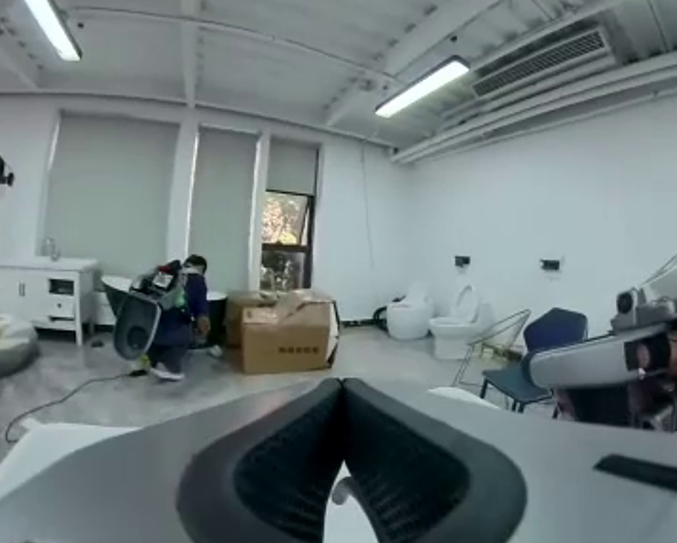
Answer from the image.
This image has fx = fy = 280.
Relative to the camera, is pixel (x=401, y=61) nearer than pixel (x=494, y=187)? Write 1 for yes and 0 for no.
1
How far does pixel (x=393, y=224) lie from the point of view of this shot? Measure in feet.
Measured from the camera, pixel (x=393, y=224) is 13.3 feet away.
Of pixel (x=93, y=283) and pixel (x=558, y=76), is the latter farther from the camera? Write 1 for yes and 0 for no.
0
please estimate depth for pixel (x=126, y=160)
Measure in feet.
Pixel (x=126, y=160) appears at a camera distance of 8.5 feet.
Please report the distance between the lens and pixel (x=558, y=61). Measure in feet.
Pixel (x=558, y=61) is at a depth of 4.9 feet.
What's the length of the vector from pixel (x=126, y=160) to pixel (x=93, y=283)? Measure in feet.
Pixel (x=93, y=283) lies at a distance from pixel (x=126, y=160) of about 4.6 feet.
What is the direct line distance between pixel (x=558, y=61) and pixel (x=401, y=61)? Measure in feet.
The distance of pixel (x=558, y=61) from pixel (x=401, y=61) is about 4.1 feet.
